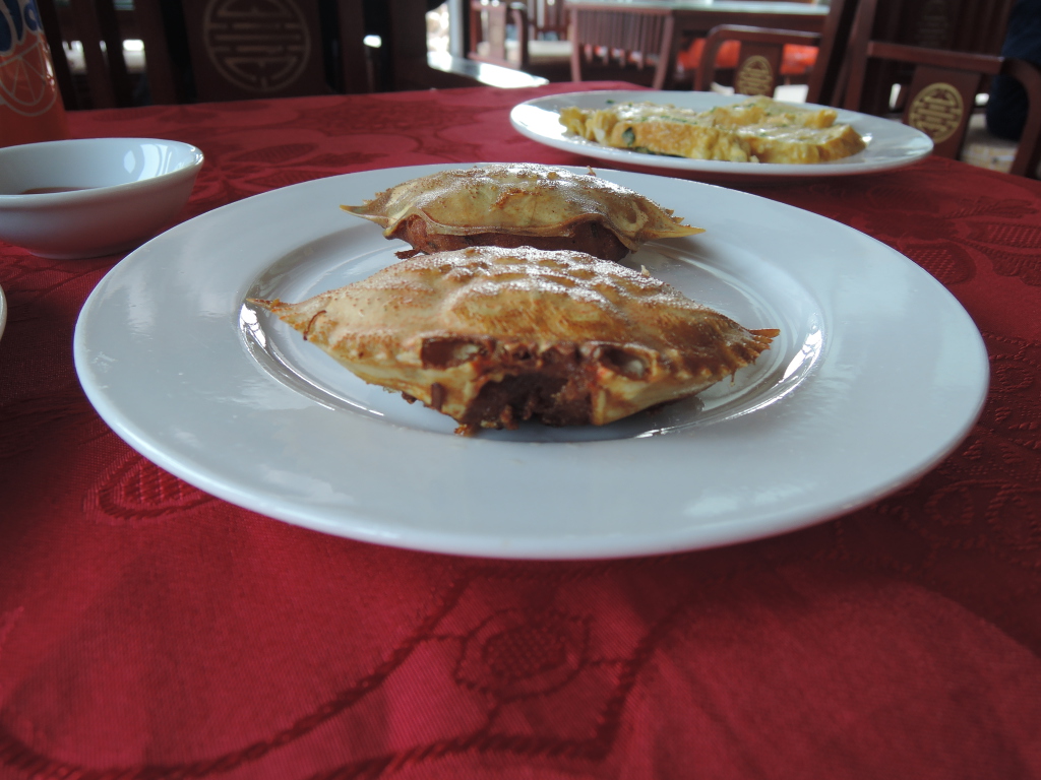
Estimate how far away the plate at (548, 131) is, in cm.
44.7
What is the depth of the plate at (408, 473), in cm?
23.8
